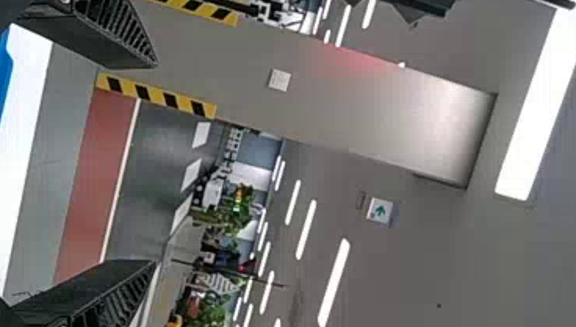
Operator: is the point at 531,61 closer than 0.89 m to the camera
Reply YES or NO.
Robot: NO.
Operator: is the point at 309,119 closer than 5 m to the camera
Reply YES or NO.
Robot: YES.
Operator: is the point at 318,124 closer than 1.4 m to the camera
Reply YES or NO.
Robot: NO.
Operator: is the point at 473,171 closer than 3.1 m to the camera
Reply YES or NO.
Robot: YES.
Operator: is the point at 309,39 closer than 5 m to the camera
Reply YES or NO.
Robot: YES.
